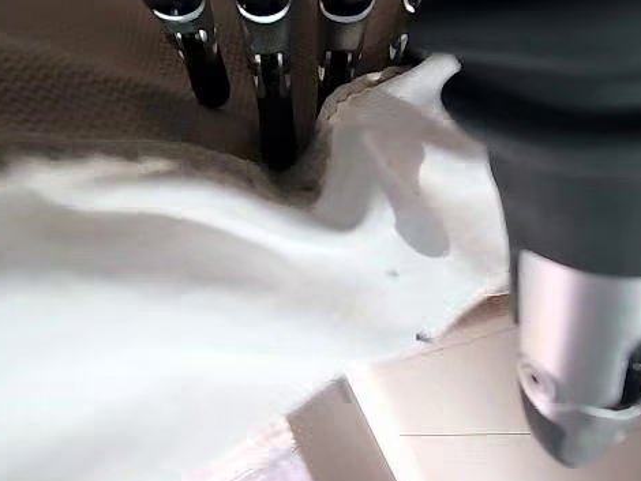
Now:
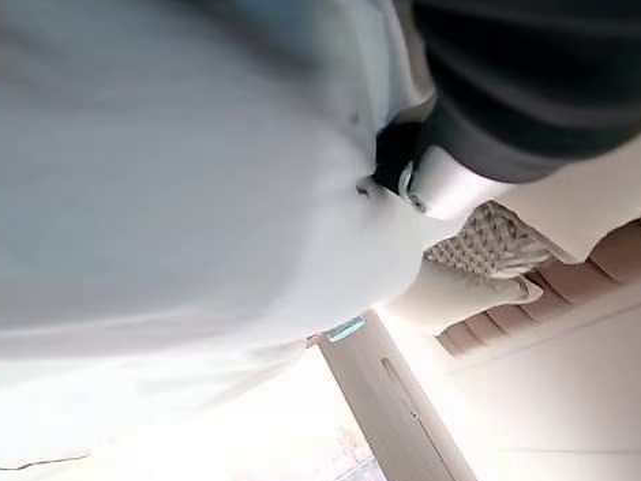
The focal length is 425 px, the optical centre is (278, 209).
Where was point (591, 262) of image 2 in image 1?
hidden
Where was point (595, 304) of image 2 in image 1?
hidden
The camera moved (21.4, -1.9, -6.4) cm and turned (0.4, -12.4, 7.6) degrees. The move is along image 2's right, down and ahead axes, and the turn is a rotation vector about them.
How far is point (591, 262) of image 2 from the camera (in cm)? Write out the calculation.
Match in image 1: hidden, so can't triangulate
Depth by eye ≈ 104.9 cm
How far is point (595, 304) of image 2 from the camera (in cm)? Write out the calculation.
Match in image 1: hidden, so can't triangulate
Depth by eye ≈ 107.2 cm
